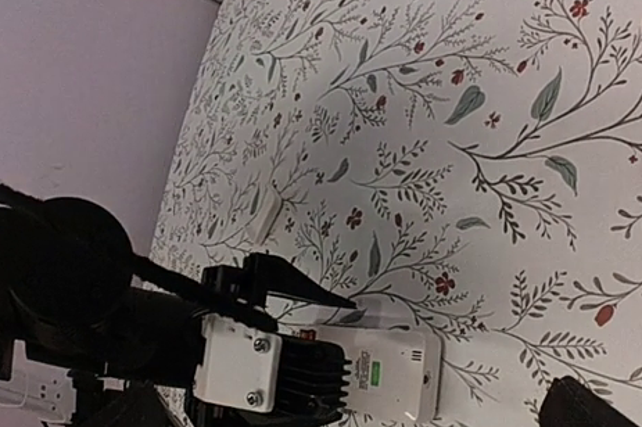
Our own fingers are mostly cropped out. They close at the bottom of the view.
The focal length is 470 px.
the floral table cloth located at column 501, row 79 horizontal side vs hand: Right
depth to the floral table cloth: 28.0 cm
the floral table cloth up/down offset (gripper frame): Up 2.2 cm
